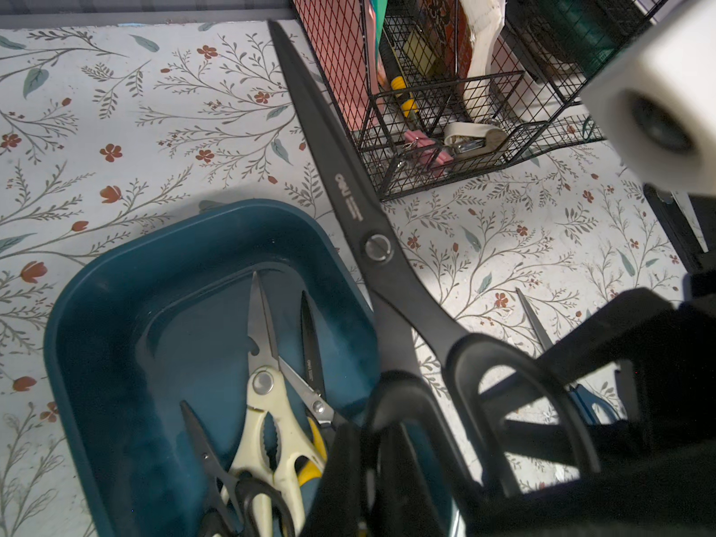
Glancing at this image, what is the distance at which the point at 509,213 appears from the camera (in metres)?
0.34

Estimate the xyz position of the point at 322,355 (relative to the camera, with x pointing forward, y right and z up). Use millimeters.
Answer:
(248, -29, -66)

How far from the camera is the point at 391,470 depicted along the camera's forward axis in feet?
0.24

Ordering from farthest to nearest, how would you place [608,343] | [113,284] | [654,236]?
[654,236], [113,284], [608,343]

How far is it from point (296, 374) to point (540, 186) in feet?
1.16

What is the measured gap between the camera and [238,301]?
24.9cm

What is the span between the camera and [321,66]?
34.9cm

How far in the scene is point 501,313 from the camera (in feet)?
0.98

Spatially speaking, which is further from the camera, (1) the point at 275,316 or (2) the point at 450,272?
(2) the point at 450,272

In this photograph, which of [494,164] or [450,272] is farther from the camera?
[494,164]

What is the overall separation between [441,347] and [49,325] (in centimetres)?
20.3

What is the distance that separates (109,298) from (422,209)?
27.0cm

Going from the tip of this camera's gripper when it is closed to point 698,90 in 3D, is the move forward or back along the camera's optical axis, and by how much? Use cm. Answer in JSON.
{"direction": "back", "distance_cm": 4.7}

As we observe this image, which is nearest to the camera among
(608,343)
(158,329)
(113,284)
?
(608,343)

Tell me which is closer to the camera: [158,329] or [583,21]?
[158,329]

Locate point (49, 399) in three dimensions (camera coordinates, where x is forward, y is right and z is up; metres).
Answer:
(0.206, -0.205, -0.082)

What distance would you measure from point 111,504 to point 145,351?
0.315ft

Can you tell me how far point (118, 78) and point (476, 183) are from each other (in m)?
0.38

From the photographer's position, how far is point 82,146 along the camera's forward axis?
0.872ft

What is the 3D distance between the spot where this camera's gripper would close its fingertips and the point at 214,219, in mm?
165

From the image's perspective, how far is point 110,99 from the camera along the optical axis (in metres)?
0.29

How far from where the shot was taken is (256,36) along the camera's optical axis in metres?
0.35

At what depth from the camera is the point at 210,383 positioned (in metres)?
0.23

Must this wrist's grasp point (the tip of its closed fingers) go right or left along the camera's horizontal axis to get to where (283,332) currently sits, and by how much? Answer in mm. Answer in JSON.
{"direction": "left", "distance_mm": 63}

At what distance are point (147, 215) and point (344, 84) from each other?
222mm

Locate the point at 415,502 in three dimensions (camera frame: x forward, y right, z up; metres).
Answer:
(0.063, 0.012, -0.046)

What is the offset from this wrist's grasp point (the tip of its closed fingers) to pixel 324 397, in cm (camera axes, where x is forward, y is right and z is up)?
(13.7, -2.8, -4.3)
